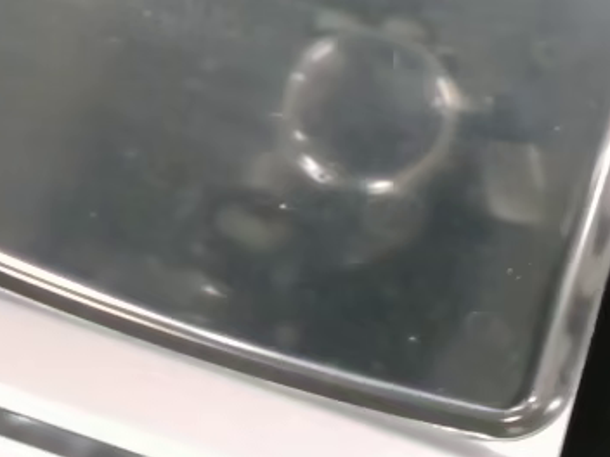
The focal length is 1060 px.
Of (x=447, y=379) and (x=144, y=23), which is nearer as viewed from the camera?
(x=447, y=379)

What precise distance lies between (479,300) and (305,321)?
0.04 m

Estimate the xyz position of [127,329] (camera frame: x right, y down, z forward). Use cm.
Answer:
(-3.6, 2.1, 21.5)

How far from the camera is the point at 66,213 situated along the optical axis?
0.22 metres

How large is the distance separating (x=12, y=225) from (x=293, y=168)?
0.193ft

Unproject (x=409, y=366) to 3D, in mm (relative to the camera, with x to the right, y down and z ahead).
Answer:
(21, 28, 212)

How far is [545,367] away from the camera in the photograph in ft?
0.69

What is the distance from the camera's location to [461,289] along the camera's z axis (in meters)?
0.22

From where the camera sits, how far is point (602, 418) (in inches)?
11.09

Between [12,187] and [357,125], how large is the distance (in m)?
0.07

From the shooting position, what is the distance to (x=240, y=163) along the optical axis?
227 millimetres

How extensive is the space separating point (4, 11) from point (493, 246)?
118 millimetres

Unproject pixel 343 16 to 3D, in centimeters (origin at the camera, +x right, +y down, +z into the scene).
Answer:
(0.9, -4.8, 23.8)

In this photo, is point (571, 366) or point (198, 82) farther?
point (198, 82)

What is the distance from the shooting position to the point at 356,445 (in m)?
0.22

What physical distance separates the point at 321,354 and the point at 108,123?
0.223ft

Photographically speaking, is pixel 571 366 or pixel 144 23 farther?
pixel 144 23

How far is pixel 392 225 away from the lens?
0.22 metres

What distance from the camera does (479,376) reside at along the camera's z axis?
0.695 feet

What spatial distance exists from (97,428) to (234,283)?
0.144ft

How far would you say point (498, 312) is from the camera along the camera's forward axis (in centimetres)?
21.6
